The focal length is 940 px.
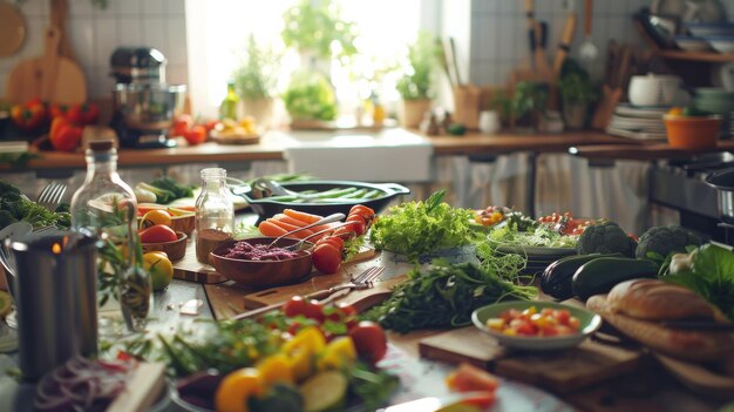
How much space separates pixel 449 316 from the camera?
186cm

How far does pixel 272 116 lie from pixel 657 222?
2.19 meters

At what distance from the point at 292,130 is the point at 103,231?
11.5 ft

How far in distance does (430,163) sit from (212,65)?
4.99ft

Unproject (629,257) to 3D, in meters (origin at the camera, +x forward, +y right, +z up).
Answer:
(2.23, 0.62, -0.12)

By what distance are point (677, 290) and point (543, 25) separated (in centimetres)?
384

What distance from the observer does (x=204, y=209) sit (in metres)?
2.43

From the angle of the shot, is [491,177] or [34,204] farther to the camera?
[491,177]

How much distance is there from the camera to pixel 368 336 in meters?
1.59

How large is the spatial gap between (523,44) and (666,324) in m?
3.94

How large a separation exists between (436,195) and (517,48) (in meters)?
3.13

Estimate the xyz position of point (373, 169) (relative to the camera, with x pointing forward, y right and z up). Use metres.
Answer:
(4.62, 0.03, 0.18)

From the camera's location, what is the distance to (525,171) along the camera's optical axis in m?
4.68

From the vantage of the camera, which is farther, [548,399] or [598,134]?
[598,134]

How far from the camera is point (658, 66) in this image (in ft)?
17.2

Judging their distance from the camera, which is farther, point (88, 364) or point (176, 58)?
point (176, 58)

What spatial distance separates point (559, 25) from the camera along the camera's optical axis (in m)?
5.39

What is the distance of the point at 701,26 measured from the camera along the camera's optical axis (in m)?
4.58

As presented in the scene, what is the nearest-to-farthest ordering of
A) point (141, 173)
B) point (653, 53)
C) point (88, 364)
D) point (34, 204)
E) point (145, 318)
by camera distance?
point (88, 364)
point (145, 318)
point (34, 204)
point (141, 173)
point (653, 53)

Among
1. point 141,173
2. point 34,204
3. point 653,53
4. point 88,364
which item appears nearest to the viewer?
point 88,364

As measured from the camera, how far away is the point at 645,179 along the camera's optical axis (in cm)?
445

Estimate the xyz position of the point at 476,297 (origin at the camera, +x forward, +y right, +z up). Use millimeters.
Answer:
(1899, 222, -185)

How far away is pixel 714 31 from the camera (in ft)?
15.0
